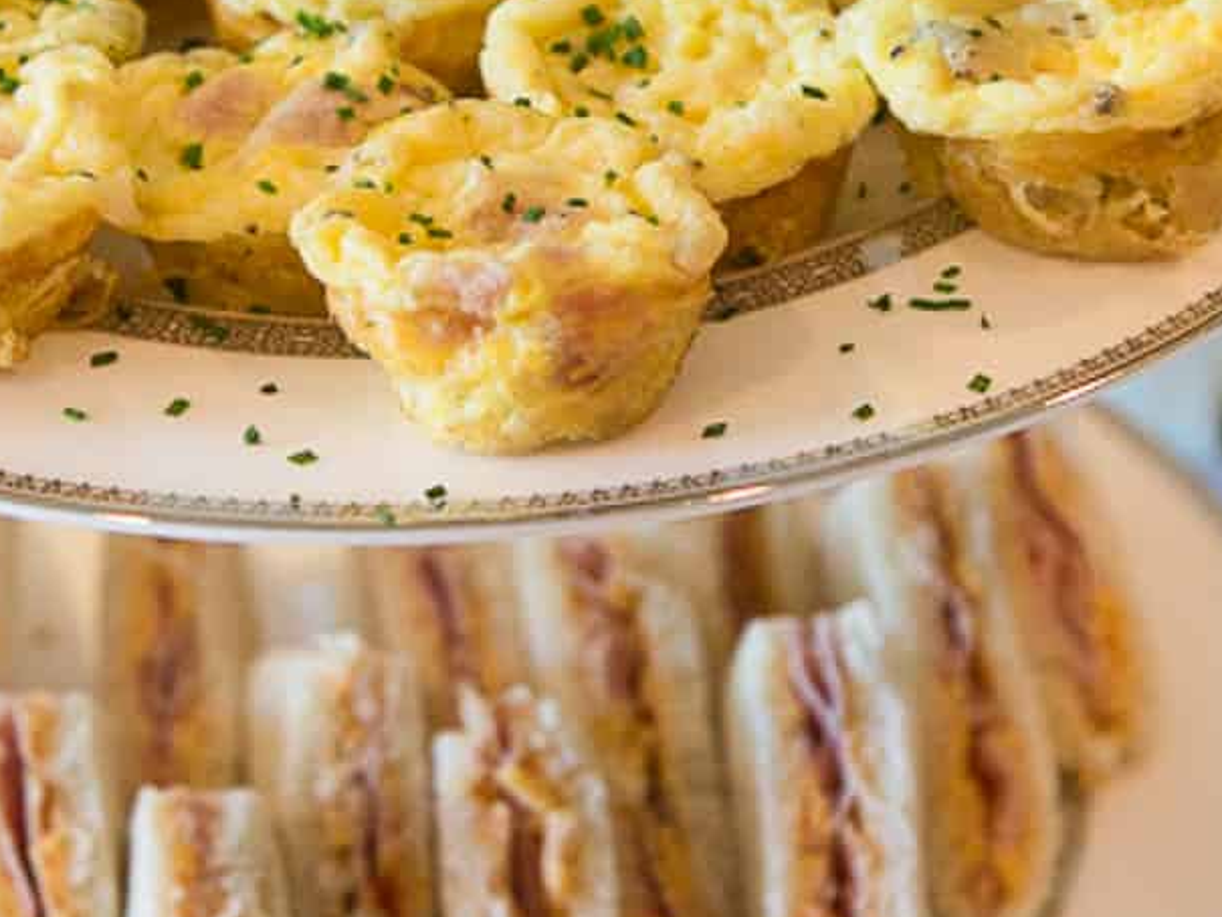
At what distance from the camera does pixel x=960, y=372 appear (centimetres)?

approx. 69.9 cm

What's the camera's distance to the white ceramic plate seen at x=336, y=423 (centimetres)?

approx. 69.8 cm

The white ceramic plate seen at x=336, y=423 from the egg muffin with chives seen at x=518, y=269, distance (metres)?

approx. 0.036 m

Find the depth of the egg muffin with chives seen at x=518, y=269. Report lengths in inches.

approx. 26.6 in

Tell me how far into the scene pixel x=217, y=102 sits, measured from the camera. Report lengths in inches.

approx. 29.1 in

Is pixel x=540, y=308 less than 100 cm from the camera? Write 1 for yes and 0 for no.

1

